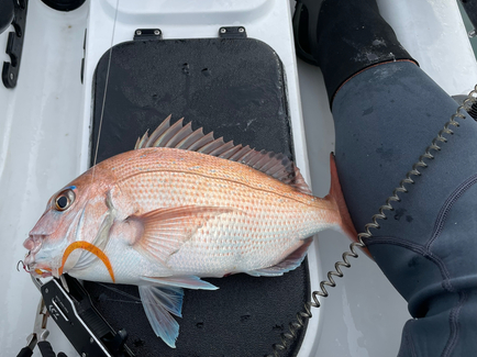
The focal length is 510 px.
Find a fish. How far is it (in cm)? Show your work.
Pixel: (181, 218)
Edges: (23, 244), (343, 198)
Apparent size = √((343 - 23)² + (244 - 198)²) = 323 px
True size ≈ 37.0 cm
Distance from the camera = focal length × true size / apparent size = 510 × 37.0 / 323 = 58.4 cm
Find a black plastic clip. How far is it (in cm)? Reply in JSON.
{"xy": [18, 31], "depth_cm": 89.1}
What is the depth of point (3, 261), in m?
0.749
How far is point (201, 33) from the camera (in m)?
0.815
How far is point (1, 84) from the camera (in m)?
0.831
